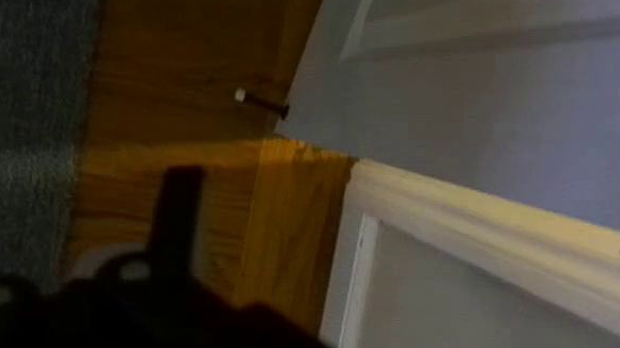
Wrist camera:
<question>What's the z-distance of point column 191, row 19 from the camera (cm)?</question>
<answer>Point column 191, row 19 is at a depth of 111.6 centimeters.</answer>
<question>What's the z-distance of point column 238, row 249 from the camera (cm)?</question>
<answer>Point column 238, row 249 is at a depth of 117.6 centimeters.</answer>
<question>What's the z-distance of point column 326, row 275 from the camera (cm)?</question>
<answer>Point column 326, row 275 is at a depth of 121.6 centimeters.</answer>
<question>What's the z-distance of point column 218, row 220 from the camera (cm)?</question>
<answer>Point column 218, row 220 is at a depth of 116.3 centimeters.</answer>
